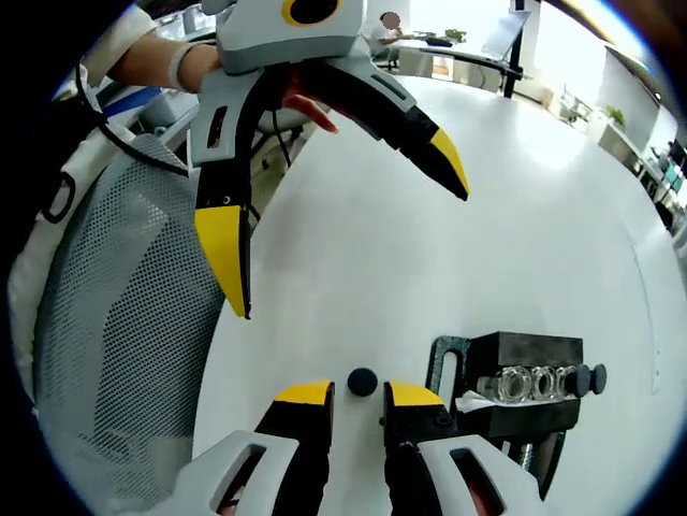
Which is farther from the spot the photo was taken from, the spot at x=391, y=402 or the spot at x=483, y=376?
the spot at x=483, y=376
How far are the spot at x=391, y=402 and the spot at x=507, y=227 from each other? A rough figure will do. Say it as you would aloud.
one hundred ninety-nine millimetres
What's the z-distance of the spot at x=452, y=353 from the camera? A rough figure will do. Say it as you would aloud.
one hundred forty-three millimetres
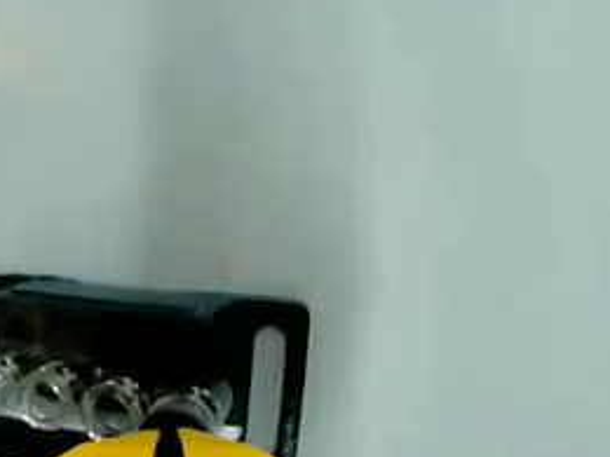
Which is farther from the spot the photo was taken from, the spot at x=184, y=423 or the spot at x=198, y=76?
the spot at x=198, y=76
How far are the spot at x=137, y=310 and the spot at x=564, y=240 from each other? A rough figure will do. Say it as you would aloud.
one hundred sixty-seven millimetres
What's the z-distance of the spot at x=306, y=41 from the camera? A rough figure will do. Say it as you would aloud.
one hundred eighty-nine millimetres
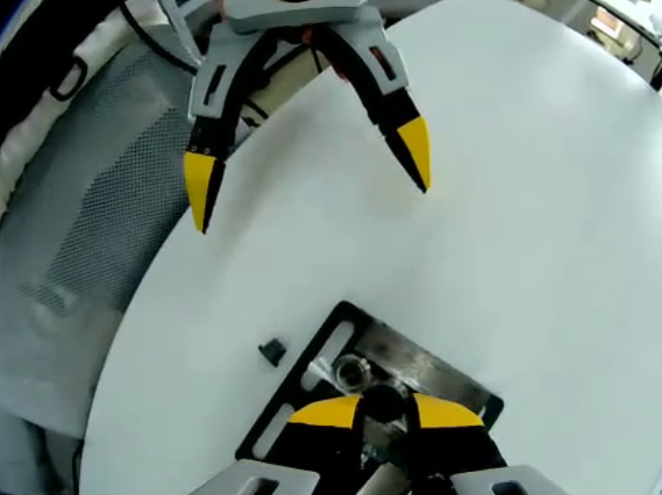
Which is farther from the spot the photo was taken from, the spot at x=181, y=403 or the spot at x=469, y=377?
the spot at x=181, y=403
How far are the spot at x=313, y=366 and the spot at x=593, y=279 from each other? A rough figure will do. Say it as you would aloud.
two hundred thirty-one millimetres
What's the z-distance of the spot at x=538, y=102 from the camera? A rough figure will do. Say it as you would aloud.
two hundred thirty-five millimetres
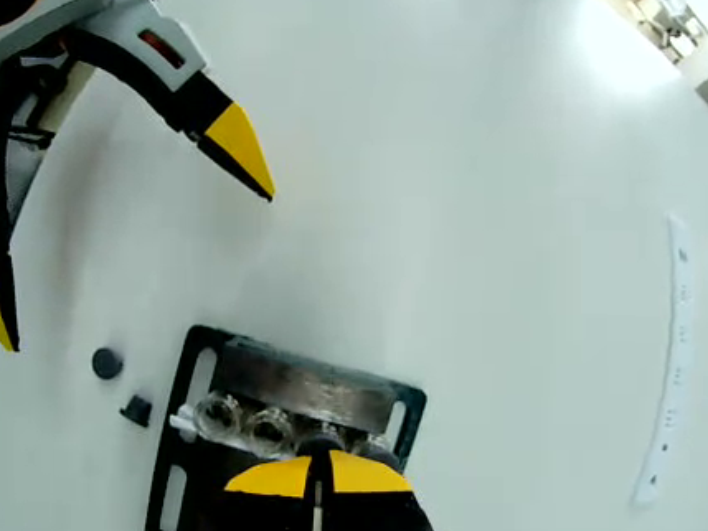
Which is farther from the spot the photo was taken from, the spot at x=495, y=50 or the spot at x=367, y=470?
the spot at x=495, y=50
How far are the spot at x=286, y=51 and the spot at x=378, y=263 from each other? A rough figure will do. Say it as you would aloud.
one hundred seventy-five millimetres
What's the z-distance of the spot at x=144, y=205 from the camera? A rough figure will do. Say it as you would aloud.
one hundred eighty-nine millimetres
